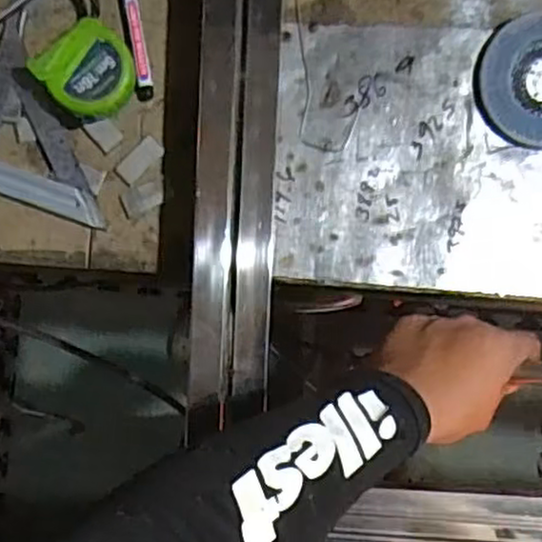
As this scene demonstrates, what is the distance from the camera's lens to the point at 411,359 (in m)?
0.48

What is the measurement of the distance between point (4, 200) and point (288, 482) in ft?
1.10

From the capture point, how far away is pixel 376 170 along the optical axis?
53.5 centimetres

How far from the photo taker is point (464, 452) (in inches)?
49.03

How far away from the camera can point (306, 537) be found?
34.9cm

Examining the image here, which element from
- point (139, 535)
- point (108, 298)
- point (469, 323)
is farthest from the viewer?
point (108, 298)

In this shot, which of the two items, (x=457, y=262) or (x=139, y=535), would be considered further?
(x=457, y=262)

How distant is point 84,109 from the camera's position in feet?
1.69

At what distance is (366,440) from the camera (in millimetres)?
397

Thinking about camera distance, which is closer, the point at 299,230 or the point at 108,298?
the point at 299,230

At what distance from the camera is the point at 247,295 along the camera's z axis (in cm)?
51.0

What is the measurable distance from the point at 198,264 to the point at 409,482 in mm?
870

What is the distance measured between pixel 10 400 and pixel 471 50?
109.9cm

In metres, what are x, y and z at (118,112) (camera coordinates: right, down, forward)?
(-0.117, -0.121, 0.544)

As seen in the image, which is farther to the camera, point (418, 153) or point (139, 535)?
point (418, 153)

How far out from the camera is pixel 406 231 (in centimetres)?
53.2

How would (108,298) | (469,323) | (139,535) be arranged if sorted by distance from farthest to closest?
(108,298) → (469,323) → (139,535)

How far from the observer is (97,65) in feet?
1.68

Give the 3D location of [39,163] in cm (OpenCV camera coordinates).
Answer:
(-18.1, -8.4, 54.9)

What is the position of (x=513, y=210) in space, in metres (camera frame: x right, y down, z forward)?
(0.177, -0.043, 0.532)

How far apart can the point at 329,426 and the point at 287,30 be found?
30.7cm

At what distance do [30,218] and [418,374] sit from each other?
31.3cm

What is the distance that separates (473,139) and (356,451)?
261mm
